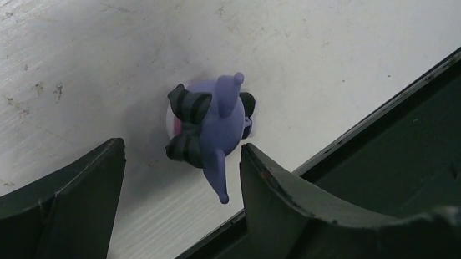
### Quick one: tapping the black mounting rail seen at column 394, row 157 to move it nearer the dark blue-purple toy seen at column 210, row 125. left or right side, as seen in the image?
right

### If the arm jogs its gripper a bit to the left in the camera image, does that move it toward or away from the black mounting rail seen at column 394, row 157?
away from

